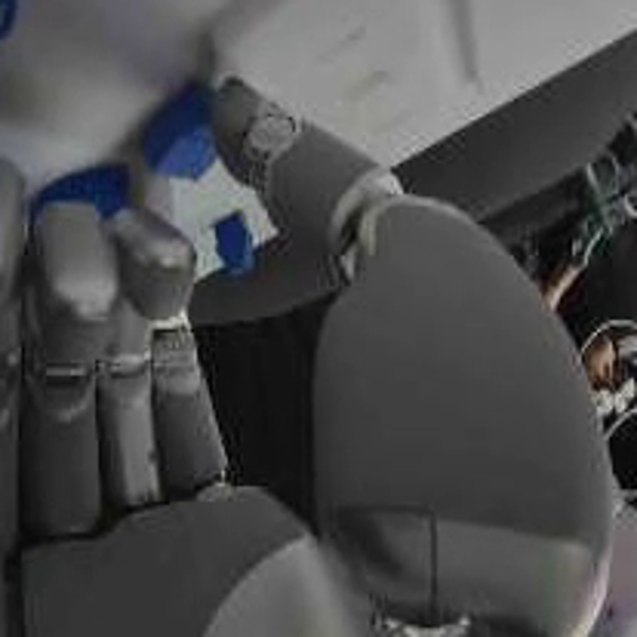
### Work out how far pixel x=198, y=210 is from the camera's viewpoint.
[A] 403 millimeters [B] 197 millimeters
B

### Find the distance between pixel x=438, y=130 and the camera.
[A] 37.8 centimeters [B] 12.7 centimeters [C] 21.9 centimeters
C

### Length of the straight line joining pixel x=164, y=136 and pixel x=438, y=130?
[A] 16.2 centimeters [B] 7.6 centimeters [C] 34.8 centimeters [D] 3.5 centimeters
A

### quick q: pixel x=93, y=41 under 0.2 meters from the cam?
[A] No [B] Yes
B

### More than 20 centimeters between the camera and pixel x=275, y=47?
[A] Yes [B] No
B

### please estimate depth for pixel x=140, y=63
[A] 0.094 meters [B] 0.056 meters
A

